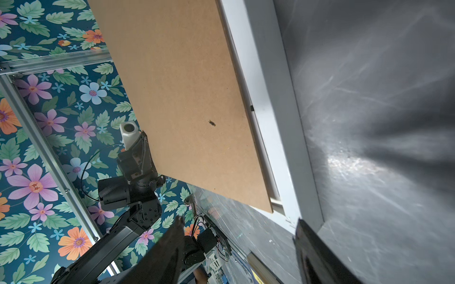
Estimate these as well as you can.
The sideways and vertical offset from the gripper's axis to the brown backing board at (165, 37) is 7 cm left and 10 cm up.
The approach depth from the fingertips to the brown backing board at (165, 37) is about 12 cm.
